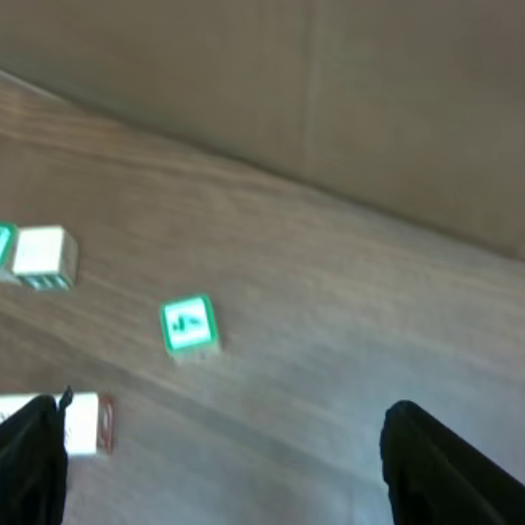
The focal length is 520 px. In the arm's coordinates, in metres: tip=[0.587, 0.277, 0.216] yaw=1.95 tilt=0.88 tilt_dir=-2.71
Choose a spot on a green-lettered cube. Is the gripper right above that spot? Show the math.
Green-lettered cube: pixel (190, 339)
Where the gripper would land: (261, 465)
Error right in the image ≈ -0.039 m
Error up in the image ≈ 0.065 m
Image right, in the arm's axes = (cos(yaw), sin(yaw)) = (cos(1.95), sin(1.95)) = (-0.370, 0.929)
Image up, in the arm's axes = (-sin(yaw), cos(yaw)) = (-0.929, -0.370)
Move = error right × image right + error up × image up = -0.039 × (-0.370, 0.929) + 0.065 × (-0.929, -0.370) = (-0.046, -0.060) m
New position = tip + move = (0.587, 0.277) + (-0.046, -0.060) = (0.541, 0.217) m
Distance to move = √((-0.046)² + (-0.060)²) = 0.076 m
Lined up (within 0.02 m)? 0.076 ≥ 0.02, so no
